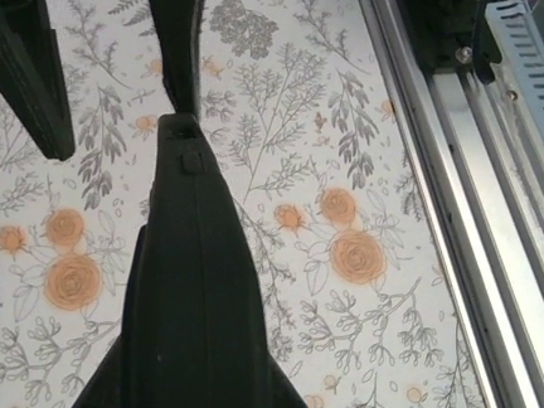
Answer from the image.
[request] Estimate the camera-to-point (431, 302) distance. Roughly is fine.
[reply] About 41cm from the camera.
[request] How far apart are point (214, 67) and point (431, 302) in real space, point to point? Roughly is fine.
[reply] approx 25cm
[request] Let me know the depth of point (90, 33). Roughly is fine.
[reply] Estimated at 45cm.
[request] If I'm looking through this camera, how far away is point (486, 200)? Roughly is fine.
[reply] I'd say 45cm.
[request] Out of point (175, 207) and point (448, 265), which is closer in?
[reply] That's point (175, 207).
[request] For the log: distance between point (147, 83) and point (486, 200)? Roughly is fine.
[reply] approx 28cm
